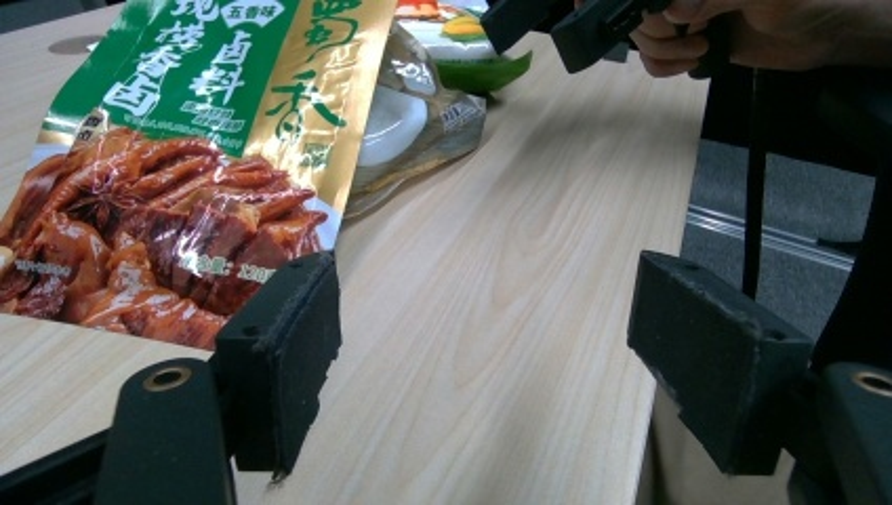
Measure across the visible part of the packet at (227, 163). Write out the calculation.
Real span ≈ 15.7 cm
Edge pixels: (45, 118), (347, 193)
Span in the image = √((347 - 45)² + (193 - 118)²) = 311 px
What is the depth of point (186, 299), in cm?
19.3
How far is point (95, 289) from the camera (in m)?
0.19
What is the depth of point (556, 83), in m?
0.37
